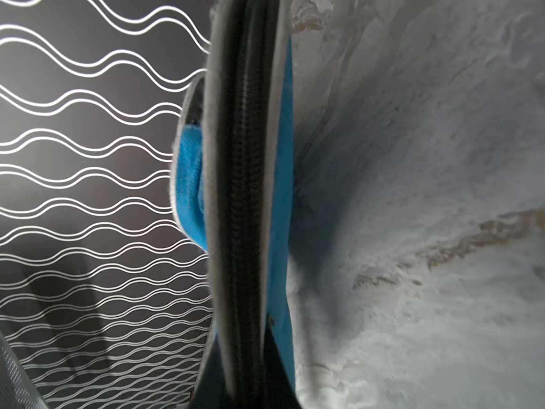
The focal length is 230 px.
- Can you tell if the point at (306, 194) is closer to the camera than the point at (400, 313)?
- No.
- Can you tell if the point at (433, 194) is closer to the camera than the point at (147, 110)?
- Yes.
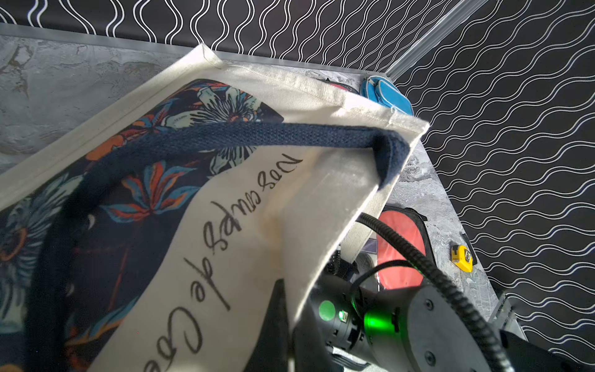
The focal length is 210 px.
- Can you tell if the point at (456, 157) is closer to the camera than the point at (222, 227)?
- No.
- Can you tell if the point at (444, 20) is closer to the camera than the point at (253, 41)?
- No.
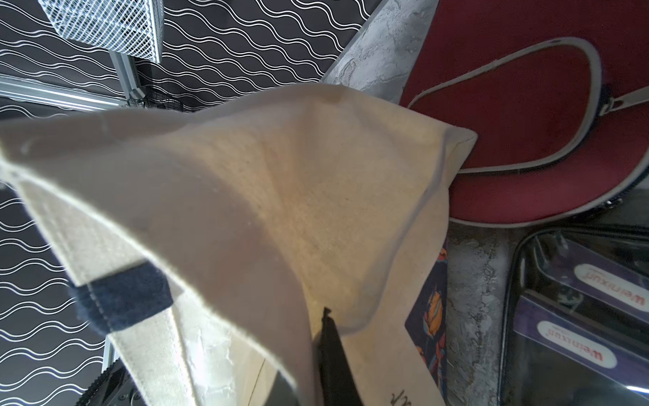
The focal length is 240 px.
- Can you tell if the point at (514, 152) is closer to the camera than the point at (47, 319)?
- Yes.
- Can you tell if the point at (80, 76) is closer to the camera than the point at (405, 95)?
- No.
